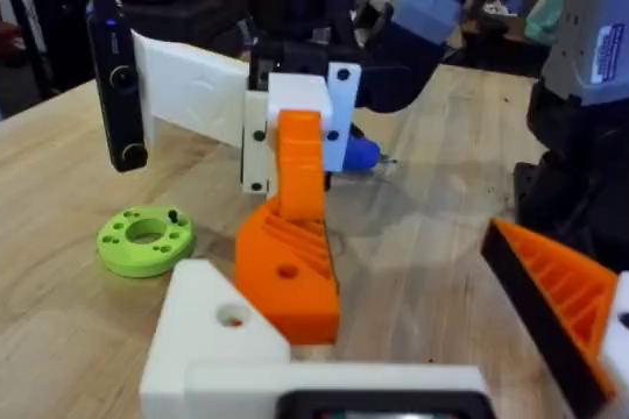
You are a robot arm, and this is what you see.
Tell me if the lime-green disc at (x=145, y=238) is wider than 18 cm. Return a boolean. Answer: false
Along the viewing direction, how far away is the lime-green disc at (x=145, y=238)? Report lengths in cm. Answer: 42.2 cm
